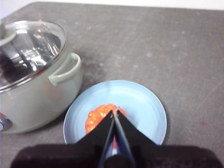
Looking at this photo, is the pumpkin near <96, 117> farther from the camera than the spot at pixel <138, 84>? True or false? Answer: false
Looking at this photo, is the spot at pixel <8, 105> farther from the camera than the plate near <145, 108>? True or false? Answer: false
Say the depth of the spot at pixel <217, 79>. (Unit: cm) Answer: 37.6cm
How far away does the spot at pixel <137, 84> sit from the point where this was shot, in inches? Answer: 14.2in
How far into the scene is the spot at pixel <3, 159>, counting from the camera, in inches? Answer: 11.9in
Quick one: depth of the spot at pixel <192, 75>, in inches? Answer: 15.5in
